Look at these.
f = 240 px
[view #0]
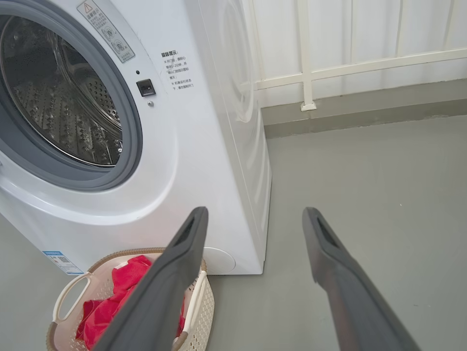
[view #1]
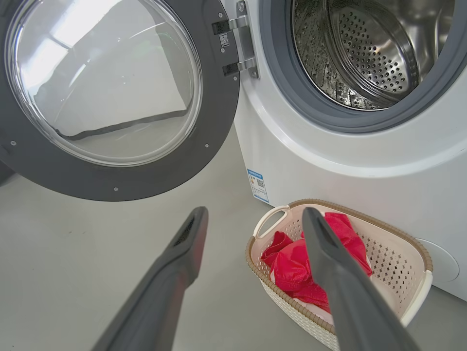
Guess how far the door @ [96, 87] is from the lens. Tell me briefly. Approximately 16.2 inches.
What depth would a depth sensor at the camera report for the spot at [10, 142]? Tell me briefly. Its depth is about 14.8 inches.
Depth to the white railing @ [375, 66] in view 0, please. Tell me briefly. Roughly 40.6 inches.
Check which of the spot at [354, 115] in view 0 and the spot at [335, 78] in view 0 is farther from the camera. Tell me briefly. The spot at [335, 78] in view 0 lies farther out.
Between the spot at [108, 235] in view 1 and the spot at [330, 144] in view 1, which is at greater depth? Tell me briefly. It would be the spot at [108, 235] in view 1.
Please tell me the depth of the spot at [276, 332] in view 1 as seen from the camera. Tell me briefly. 17.7 inches from the camera.
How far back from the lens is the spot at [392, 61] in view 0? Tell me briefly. Roughly 40.0 inches from the viewpoint.
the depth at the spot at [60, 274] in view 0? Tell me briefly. Looks like 29.4 inches.
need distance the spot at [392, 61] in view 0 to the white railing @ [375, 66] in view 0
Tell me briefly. It comes to 2.8 inches.
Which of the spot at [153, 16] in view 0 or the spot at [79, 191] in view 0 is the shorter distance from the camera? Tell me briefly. It looks like the spot at [153, 16] in view 0 is nearer.
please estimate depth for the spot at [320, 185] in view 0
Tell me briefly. I'd say 31.0 inches.
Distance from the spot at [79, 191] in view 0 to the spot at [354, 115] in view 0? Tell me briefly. Just about 40.5 inches.
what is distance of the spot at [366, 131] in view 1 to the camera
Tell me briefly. The camera is 15.2 inches from the spot at [366, 131] in view 1.
